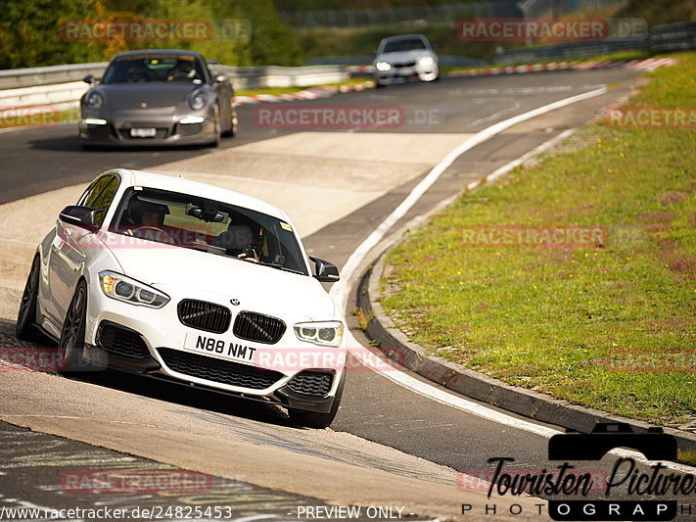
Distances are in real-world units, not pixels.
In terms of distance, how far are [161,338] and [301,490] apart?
4.46 metres

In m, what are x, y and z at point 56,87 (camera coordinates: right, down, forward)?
(-7.65, -4.54, 60.45)

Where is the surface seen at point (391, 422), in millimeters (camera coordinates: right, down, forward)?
(337, 1264, 18047)

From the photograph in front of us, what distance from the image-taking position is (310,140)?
1959 inches

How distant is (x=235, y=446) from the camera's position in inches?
542

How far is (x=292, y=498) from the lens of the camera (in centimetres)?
1116

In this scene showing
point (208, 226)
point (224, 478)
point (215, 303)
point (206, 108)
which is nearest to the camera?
point (224, 478)

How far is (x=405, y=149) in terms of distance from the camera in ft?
159

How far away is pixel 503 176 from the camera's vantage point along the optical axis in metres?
42.2

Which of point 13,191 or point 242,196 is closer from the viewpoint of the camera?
point 242,196

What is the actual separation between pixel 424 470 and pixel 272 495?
12.6 ft

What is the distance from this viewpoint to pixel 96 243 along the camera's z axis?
17.5 metres

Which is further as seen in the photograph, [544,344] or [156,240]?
[544,344]

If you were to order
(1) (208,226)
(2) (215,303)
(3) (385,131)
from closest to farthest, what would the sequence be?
(2) (215,303) → (1) (208,226) → (3) (385,131)

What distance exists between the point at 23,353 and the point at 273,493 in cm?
754

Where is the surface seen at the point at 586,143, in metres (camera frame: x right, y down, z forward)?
(4.93, -2.43, 47.59)

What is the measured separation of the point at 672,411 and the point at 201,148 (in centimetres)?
2914

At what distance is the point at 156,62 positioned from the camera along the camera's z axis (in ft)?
146

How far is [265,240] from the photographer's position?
1919 centimetres

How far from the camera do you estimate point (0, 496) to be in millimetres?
10595

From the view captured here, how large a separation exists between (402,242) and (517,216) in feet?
8.33

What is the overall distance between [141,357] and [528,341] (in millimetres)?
7574

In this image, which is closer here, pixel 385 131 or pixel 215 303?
pixel 215 303
